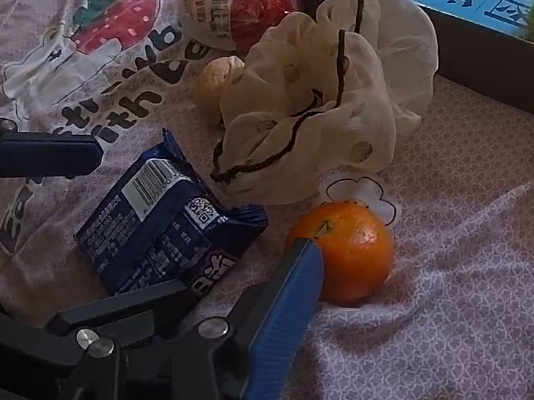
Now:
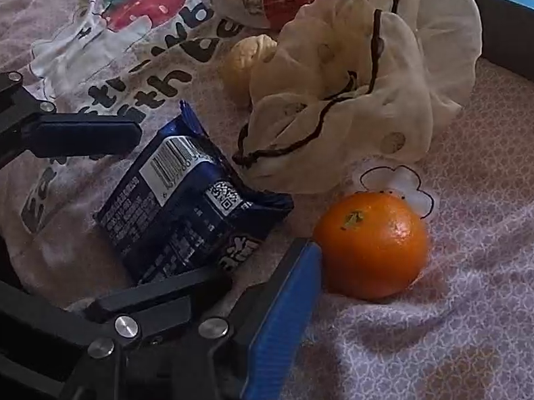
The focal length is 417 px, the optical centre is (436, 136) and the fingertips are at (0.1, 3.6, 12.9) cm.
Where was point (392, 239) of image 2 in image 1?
[361, 245]
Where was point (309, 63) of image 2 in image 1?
[277, 82]
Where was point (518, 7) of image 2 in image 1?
[471, 25]
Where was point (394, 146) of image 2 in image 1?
[361, 156]
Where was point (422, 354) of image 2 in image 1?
[393, 350]
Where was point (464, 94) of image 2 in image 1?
[422, 108]
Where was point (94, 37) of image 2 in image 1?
[65, 59]
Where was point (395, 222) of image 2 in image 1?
[362, 229]
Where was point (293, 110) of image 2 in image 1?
[265, 127]
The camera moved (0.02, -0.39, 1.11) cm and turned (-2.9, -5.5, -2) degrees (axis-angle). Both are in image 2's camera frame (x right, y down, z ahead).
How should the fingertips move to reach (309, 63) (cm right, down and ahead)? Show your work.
In image 1: (277, 82)
Lens distortion: too large to triangulate
Depth by eye ≈ 15.6 cm
Right of the camera ≈ -5.0 cm
Down from the camera ≈ -2.9 cm
From the fingertips = (right, down, depth) - fingertips = (-5.0, -2.9, 15.6) - (0.1, 3.6, 12.9) = (-5.1, -6.5, 2.7) cm
Is that point where the fingertips would close? no
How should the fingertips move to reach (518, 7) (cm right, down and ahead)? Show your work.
In image 1: (471, 25)
Lens distortion: small
Without the rotation = (471, 25) rotated by (2.9, 5.5, 2) degrees = (517, 2)
Shift in y = 2 - 7 = -5 px, too small to triangulate
Depth by eye ≈ 17.7 cm
Right of the camera ≈ 3.6 cm
Down from the camera ≈ -5.8 cm
From the fingertips = (right, down, depth) - fingertips = (3.6, -5.8, 17.7) - (0.1, 3.6, 12.9) = (3.5, -9.4, 4.8) cm
Is that point where the fingertips would close? no
